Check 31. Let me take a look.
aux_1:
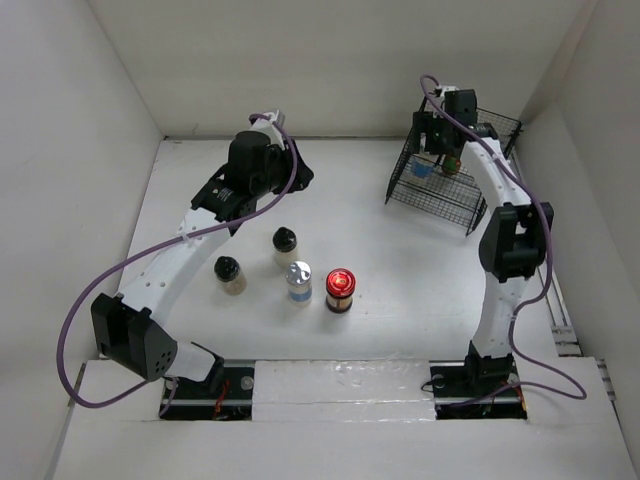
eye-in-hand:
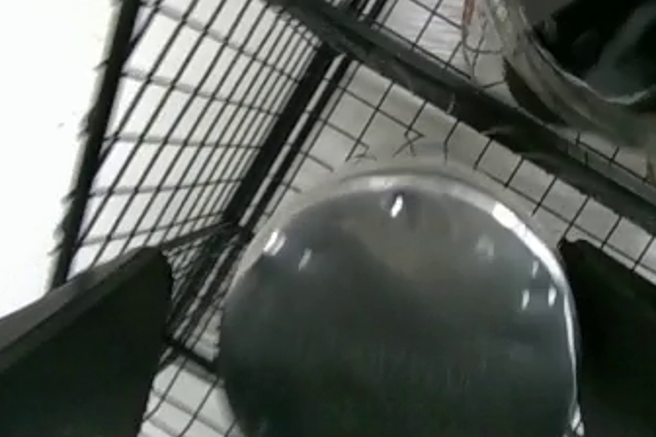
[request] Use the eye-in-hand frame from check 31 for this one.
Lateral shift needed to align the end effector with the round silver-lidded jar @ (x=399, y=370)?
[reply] right 0.007 m
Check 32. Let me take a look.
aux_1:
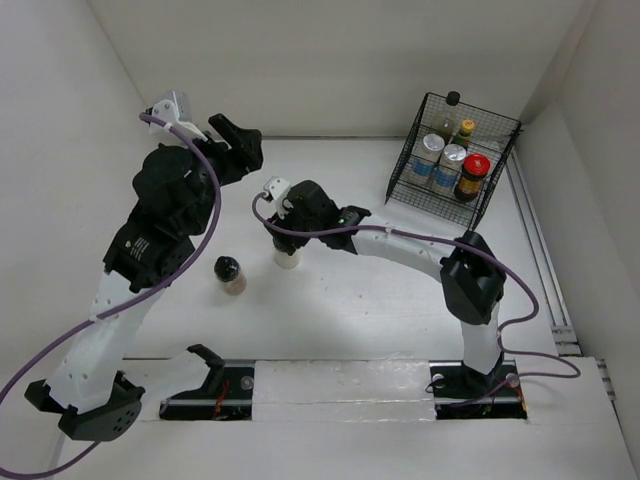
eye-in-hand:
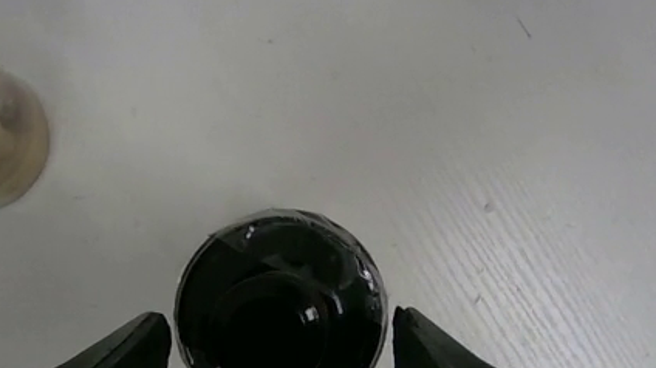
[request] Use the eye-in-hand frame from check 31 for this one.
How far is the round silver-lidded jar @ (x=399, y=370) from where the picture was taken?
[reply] 0.115 m
